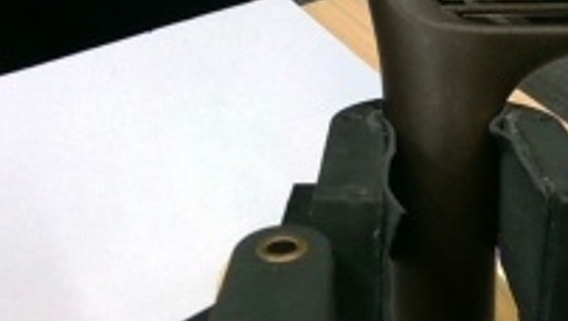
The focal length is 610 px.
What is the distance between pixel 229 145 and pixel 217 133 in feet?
0.04

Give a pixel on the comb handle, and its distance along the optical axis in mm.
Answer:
(442,204), 95 mm

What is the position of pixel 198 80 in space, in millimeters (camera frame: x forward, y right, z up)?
(460, -61, 59)

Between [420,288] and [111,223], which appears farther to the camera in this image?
[111,223]

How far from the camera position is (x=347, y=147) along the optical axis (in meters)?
0.09

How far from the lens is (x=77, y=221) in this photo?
14.64 inches

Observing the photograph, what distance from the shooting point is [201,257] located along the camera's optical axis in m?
0.35

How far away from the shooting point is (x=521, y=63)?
0.09m

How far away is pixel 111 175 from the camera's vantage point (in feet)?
1.30

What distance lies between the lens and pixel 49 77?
1.539ft

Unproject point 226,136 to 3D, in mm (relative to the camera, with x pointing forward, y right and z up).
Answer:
(414, -36, 16)

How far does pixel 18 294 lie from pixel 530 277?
313 mm

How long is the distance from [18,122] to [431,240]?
0.39 m

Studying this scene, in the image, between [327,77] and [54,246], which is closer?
[54,246]

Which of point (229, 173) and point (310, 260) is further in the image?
point (229, 173)

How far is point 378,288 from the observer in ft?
0.26

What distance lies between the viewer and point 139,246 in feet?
1.17

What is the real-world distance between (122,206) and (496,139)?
31.2 cm
